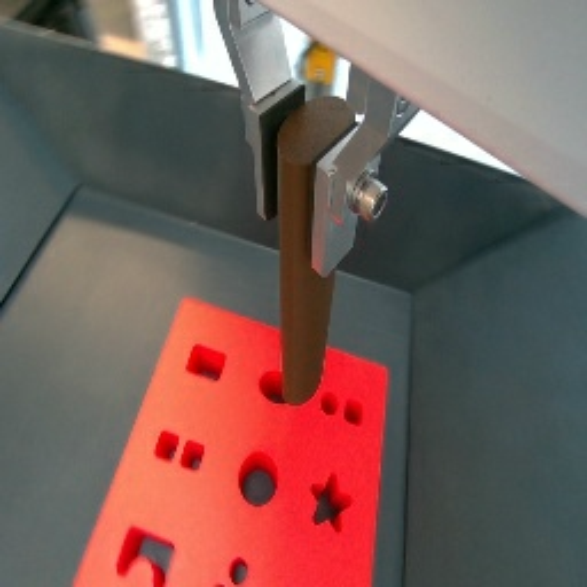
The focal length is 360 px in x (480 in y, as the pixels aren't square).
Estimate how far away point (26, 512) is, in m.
0.333
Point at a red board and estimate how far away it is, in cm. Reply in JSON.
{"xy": [218, 482], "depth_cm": 31.1}
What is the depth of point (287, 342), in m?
0.192
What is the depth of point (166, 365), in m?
0.352
